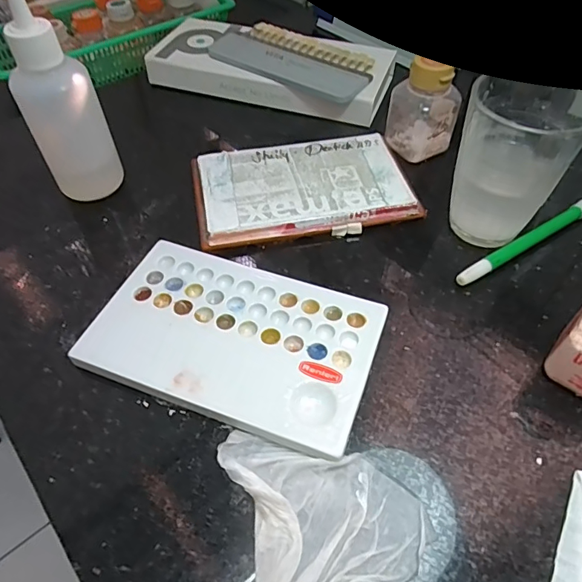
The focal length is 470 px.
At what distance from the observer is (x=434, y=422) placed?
238mm

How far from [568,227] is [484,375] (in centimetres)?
14.0

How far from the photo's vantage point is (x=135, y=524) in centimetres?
21.1

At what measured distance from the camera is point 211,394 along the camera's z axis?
24.0cm

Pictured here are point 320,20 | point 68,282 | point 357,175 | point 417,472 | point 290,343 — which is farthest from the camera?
point 320,20

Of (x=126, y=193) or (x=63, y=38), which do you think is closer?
(x=126, y=193)

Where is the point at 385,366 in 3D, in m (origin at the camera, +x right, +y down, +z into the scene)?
(0.052, 0.041, 0.258)

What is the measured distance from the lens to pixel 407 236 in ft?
1.051

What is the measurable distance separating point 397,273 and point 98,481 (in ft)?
0.670

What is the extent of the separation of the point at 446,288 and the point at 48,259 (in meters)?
0.257

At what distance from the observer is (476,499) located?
0.215 m

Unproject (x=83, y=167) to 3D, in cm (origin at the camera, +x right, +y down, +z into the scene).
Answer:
(-13.9, -8.3, 31.5)

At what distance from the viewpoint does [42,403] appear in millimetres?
246

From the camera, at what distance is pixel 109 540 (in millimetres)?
206

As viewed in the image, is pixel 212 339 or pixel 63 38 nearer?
pixel 212 339

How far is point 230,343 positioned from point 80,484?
3.86 inches

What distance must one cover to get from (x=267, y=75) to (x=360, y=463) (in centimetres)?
32.4

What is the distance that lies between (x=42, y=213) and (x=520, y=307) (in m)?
0.327

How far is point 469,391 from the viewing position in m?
0.248

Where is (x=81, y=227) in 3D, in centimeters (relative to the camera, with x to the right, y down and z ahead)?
(-14.7, -4.5, 32.9)

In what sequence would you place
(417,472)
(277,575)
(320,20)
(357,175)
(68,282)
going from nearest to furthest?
(277,575), (417,472), (68,282), (357,175), (320,20)

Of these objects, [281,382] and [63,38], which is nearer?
[281,382]

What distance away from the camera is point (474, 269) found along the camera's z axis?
290 millimetres
